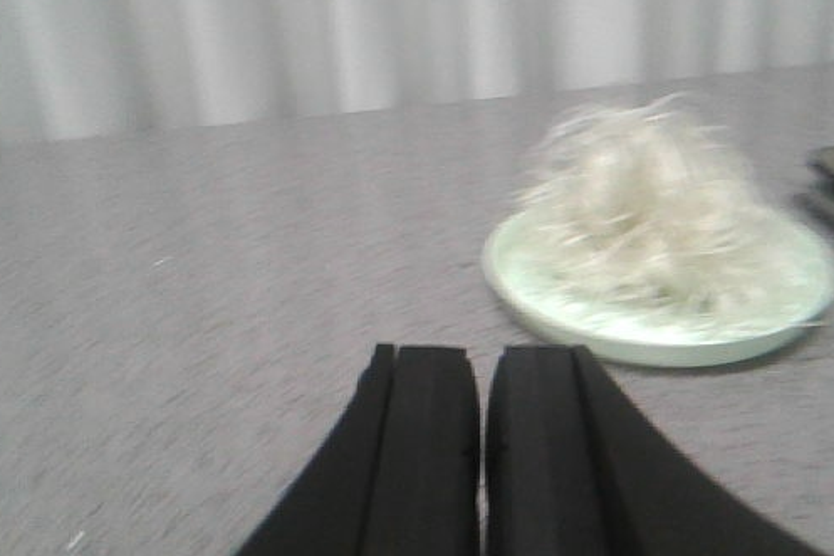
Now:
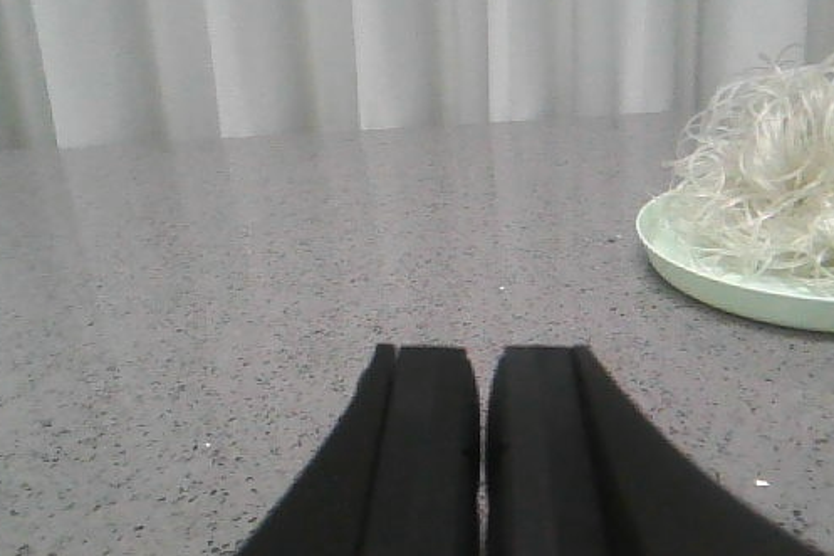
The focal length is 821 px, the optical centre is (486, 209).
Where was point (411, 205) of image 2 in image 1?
[268, 230]
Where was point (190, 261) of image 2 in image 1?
[34, 316]
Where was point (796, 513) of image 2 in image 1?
out of view
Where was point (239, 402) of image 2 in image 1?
[99, 498]
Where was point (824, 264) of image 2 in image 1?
[655, 296]
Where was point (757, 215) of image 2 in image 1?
[597, 250]
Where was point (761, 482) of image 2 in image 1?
hidden
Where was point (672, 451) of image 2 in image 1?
on the gripper
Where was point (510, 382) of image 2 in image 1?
on the gripper
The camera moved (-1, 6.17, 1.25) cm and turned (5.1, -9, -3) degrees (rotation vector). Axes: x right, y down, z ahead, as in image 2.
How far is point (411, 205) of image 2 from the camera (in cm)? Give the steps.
Same point in image 1: (268, 230)
Lens distortion: small
With the camera's turn undone = (268, 230) rotated by (-5.1, 9, 3) degrees = (398, 294)
Shift in y = 294 - 205 = 89 px
Pixels from centre = 294 - 209 = 85 px
Depth = (focal length * move down - pixels from centre * move ahead) / shift = (821 * 6.17 - 85 * 1.25) / 89 = (5065.57 - 106.25) / 89 = 4959.32 / 89 = 55.7 cm
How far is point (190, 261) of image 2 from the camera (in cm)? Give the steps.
Same point in image 1: (34, 316)
Lens distortion: small
With the camera's turn undone = (34, 316) rotated by (-5.1, 9, 3) degrees = (179, 362)
Shift in y = 362 - 261 = 101 px
Pixels from centre = 362 - 209 = 153 px
Depth = (focal length * move down - pixels from centre * move ahead) / shift = (821 * 6.17 - 153 * 1.25) / 101 = (5065.57 - 191.25) / 101 = 4874.32 / 101 = 48.3 cm
